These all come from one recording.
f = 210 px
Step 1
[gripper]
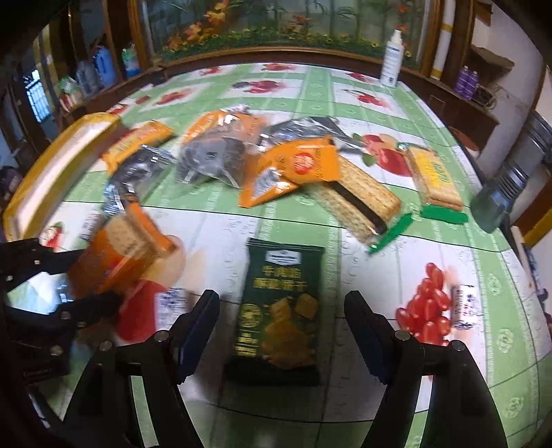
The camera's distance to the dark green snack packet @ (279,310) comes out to 12 cm.
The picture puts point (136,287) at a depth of 13 cm.
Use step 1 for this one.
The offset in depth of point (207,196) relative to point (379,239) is 4 cm.
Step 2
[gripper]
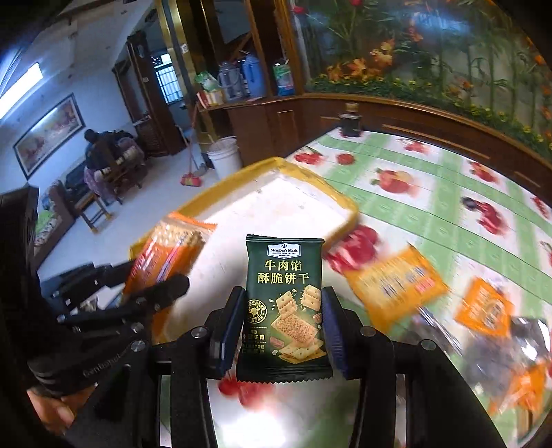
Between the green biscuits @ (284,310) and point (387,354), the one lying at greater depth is the green biscuits @ (284,310).
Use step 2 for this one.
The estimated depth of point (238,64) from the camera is 120 cm.
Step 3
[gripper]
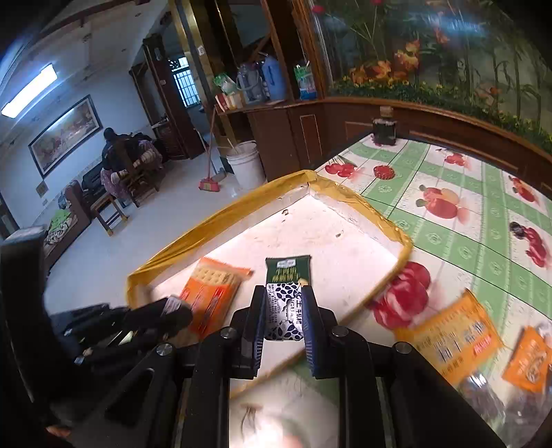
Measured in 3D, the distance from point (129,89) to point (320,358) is 529 cm.
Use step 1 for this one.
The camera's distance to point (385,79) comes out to 38 cm.
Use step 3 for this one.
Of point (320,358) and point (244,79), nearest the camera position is point (320,358).
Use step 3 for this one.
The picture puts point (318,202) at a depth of 30 cm.
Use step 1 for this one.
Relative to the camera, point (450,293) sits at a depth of 12 cm.
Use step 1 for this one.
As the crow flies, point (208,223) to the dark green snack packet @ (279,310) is 9 cm.
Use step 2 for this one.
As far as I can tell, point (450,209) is 27 cm from the camera.
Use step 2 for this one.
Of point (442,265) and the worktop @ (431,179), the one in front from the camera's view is point (442,265).
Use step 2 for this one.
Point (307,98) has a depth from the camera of 116 cm.
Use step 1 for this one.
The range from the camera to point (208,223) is 16 cm.
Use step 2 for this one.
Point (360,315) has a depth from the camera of 20 cm.
